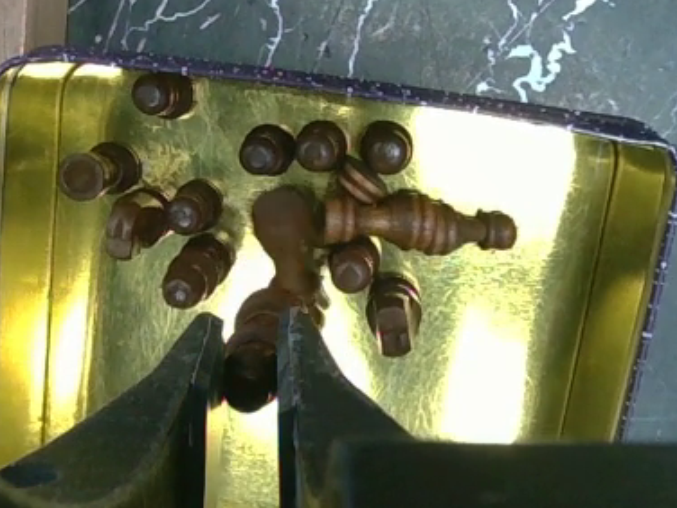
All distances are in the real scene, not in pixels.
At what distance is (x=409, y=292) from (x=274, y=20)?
91 millimetres

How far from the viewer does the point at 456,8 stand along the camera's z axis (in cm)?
23.1

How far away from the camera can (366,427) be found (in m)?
0.09

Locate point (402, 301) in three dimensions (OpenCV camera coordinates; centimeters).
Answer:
(1.7, 1.3, 22.0)

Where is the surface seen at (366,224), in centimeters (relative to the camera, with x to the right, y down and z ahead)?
(0.7, -0.8, 22.1)

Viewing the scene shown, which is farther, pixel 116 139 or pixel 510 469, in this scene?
pixel 116 139

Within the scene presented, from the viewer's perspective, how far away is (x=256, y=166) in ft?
0.69

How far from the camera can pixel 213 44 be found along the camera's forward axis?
0.24 meters

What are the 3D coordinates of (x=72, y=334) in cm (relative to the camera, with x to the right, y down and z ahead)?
(-8.6, 2.6, 24.7)

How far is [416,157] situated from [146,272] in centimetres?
9.2

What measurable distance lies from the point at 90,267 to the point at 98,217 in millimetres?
17

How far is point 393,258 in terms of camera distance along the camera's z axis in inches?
9.54

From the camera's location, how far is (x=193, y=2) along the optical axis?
0.766 ft

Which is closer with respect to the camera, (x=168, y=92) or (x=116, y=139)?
(x=168, y=92)

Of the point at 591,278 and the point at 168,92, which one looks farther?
the point at 591,278

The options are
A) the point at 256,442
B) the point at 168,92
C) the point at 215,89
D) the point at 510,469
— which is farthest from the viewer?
the point at 256,442

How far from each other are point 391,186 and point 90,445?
0.17 metres

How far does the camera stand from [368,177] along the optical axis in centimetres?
22.3

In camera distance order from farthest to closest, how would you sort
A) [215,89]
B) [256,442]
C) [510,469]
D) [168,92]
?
[256,442] > [215,89] > [168,92] > [510,469]

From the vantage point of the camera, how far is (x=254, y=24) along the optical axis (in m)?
0.23

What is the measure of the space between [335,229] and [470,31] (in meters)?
0.07

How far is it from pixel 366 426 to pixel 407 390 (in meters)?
0.16

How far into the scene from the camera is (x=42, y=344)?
9.31 inches
